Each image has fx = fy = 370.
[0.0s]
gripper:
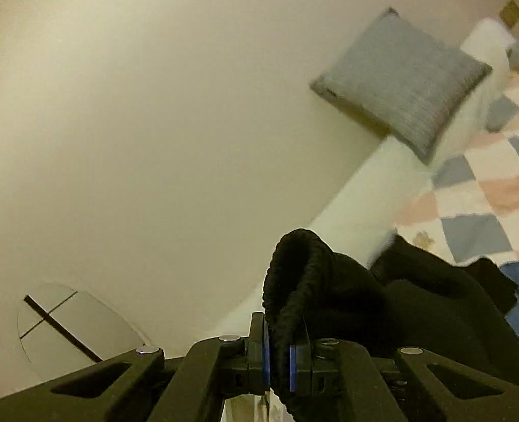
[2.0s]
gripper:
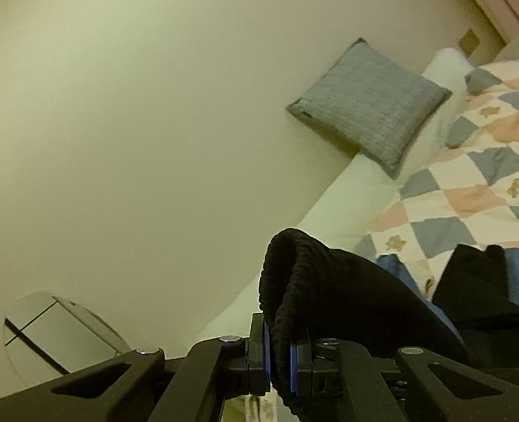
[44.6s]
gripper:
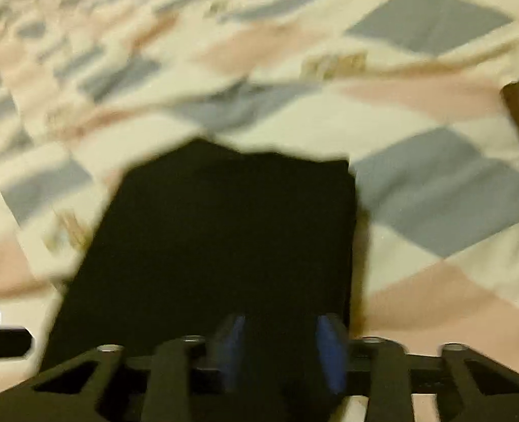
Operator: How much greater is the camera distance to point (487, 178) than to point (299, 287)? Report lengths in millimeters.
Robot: 48 mm
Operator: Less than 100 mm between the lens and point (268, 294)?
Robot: nope
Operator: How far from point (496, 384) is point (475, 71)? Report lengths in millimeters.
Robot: 406 mm
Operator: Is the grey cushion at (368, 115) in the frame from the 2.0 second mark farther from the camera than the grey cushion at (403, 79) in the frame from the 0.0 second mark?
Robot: yep
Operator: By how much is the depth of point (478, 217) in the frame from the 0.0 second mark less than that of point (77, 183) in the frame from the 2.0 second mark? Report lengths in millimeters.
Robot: 398 mm
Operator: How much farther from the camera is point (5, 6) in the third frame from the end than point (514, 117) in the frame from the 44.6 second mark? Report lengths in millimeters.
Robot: 649 mm
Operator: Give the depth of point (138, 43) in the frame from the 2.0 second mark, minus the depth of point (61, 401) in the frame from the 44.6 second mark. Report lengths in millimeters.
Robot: 1072 mm
